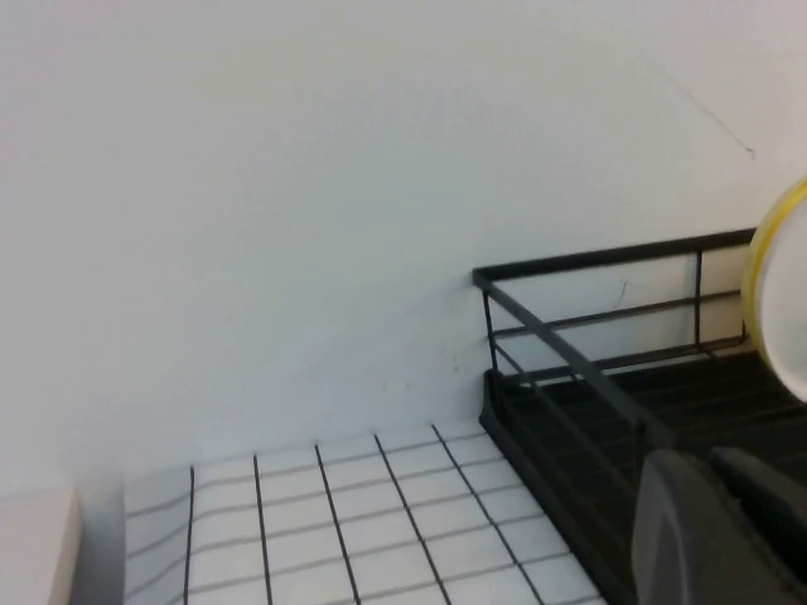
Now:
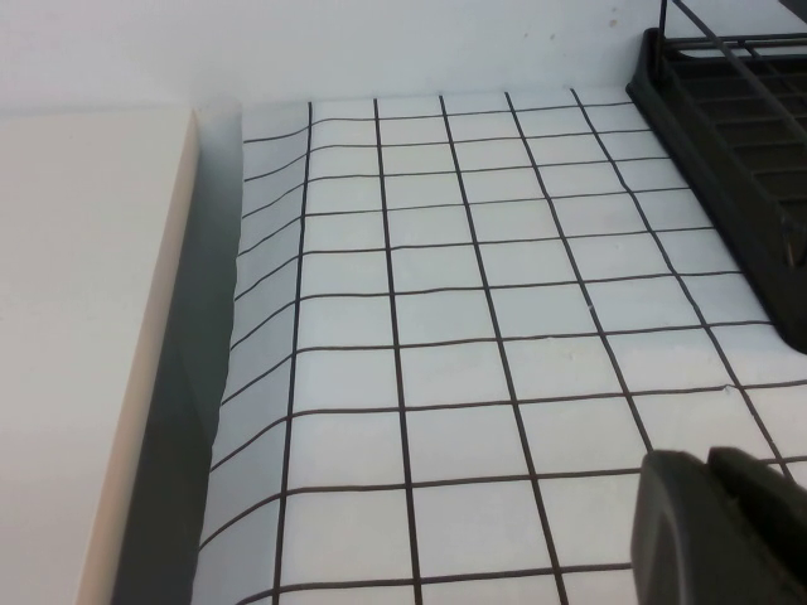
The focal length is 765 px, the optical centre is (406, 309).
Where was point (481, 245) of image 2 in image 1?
[362, 601]
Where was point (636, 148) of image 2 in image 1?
[493, 477]
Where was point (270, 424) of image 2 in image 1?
out of view
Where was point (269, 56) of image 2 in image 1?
[151, 431]
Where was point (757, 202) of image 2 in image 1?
[599, 528]
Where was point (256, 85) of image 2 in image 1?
[139, 458]
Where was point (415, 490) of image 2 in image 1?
out of view
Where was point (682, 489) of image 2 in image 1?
on the gripper
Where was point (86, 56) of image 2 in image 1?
out of view
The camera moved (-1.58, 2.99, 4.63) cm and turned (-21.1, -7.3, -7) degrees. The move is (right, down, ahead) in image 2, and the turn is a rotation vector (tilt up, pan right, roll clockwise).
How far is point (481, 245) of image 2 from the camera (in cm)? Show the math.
Same point in image 1: (362, 601)
Lens distortion: small
Without the rotation = (362, 601) rotated by (21.1, 7.3, 7) degrees = (444, 305)
Disparity in y = 305 − 245 = 60 px
Pixels from centre = 305 − 309 = -4 px
Depth = (focal length × move down − pixels from centre × move ahead) ÷ disparity = (765 × 2.99 − (-4) × 4.63) ÷ 60 = (2287.35 − (-18.52)) ÷ 60 = 2305.87 ÷ 60 = 38.4 cm
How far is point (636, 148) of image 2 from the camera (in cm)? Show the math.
Same point in image 1: (493, 477)
Lens distortion: small
Without the rotation = (493, 477) rotated by (21.1, 7.3, 7) degrees = (588, 208)
Disparity in y = 208 − 148 = 60 px
Pixels from centre = 208 − 309 = -101 px
Depth = (focal length × move down − pixels from centre × move ahead) ÷ disparity = (765 × 2.99 − (-101) × 4.63) ÷ 60 = (2287.35 − (-467.63)) ÷ 60 = 2754.98 ÷ 60 = 45.9 cm
